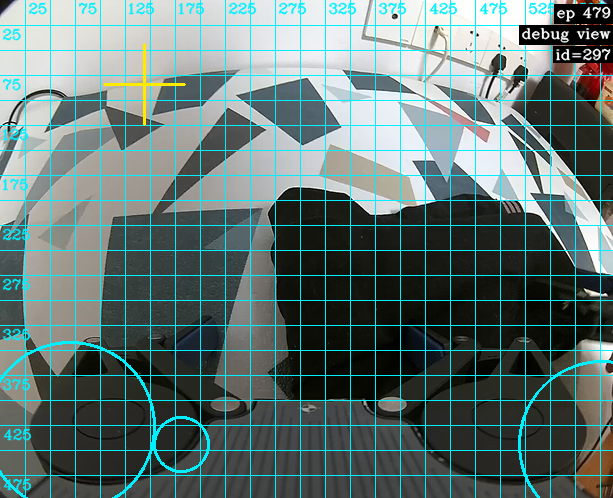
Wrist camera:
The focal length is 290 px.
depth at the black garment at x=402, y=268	13.9 centimetres
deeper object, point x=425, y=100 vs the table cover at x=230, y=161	Point x=425, y=100
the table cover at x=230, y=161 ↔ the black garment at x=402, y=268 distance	17.1 centimetres
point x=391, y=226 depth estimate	15.8 centimetres
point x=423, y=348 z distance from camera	11.0 centimetres
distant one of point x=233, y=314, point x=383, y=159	Point x=383, y=159
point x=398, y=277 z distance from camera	13.6 centimetres
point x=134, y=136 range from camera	24.2 centimetres
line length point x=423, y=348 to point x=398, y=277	3.9 centimetres
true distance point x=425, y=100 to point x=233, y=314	40.2 centimetres
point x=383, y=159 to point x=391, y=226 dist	13.0 centimetres
